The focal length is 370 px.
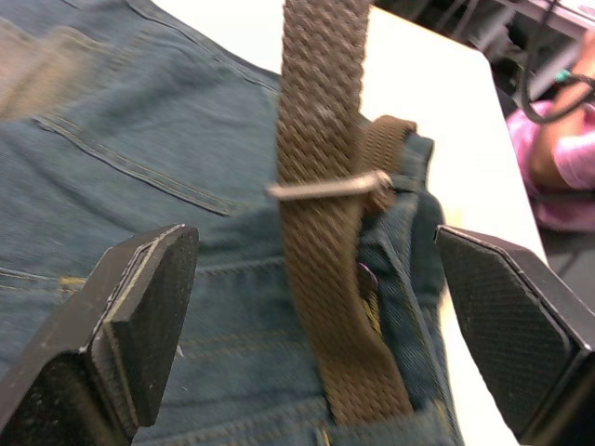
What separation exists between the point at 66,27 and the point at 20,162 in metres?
0.148

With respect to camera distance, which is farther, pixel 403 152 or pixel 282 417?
pixel 403 152

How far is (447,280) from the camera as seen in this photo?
0.097m

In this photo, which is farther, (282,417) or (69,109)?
(69,109)

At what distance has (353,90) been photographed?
0.353ft

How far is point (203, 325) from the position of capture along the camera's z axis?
0.186 m

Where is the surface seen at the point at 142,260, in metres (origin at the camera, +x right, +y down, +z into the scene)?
(-0.030, 0.008, 0.071)

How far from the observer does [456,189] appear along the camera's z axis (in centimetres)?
32.3

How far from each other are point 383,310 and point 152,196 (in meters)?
0.151

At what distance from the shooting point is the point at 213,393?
0.171 meters

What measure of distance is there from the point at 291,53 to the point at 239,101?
203mm

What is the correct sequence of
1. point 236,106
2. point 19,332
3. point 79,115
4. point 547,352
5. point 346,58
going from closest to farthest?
point 547,352
point 346,58
point 19,332
point 79,115
point 236,106

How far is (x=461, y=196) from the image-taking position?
0.320m

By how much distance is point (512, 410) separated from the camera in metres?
0.070

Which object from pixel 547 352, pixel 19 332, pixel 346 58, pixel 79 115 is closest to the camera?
pixel 547 352

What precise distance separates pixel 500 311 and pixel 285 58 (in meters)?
0.089

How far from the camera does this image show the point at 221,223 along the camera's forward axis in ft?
0.745

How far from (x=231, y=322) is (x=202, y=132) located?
147mm

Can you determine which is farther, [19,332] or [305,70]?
[19,332]

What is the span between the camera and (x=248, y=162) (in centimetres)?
26.5

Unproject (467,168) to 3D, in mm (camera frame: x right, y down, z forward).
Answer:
(164, -51, 346)

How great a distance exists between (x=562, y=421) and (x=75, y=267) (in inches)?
8.00

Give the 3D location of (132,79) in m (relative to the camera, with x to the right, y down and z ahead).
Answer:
(-0.123, -0.107, 0.272)
